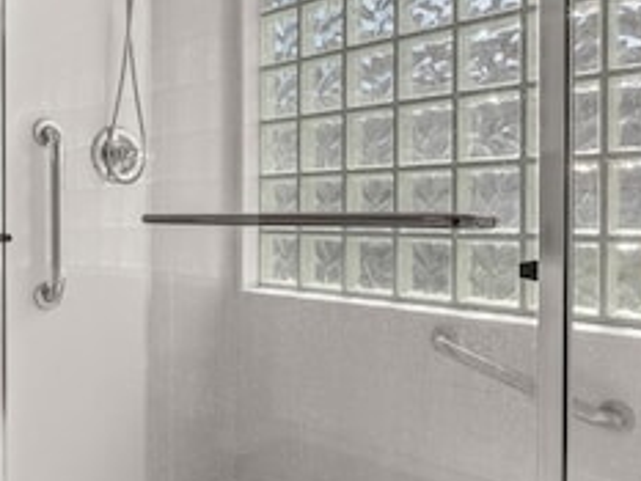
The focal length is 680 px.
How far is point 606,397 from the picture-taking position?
3.63 ft

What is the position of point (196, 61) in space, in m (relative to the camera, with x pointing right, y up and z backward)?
(-0.32, 0.46, -1.75)

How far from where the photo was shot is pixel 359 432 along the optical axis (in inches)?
60.7

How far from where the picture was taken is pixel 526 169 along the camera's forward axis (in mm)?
1265

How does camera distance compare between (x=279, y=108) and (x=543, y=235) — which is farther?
(x=279, y=108)

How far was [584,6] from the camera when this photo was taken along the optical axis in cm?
108

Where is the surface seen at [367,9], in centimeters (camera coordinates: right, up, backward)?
(10, 51, -151)

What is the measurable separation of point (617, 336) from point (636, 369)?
74mm

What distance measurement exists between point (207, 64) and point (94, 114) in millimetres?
466

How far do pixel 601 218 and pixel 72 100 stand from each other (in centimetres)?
150

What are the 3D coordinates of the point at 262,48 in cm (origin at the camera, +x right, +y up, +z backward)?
(-14, 47, -165)

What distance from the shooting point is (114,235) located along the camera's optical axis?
2.04 m

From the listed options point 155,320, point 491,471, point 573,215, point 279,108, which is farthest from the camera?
point 155,320

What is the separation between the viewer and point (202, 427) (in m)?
1.78

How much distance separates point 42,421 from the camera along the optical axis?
197 cm

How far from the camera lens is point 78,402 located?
2.03 m

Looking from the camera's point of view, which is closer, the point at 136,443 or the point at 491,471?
the point at 491,471

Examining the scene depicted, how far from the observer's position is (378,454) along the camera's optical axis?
4.97ft

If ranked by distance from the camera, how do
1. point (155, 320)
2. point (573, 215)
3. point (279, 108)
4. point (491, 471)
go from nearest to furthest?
point (573, 215)
point (491, 471)
point (279, 108)
point (155, 320)

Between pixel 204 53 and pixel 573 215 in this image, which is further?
pixel 204 53

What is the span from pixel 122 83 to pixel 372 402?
1.16 m

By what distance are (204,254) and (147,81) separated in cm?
54

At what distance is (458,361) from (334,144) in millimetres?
549
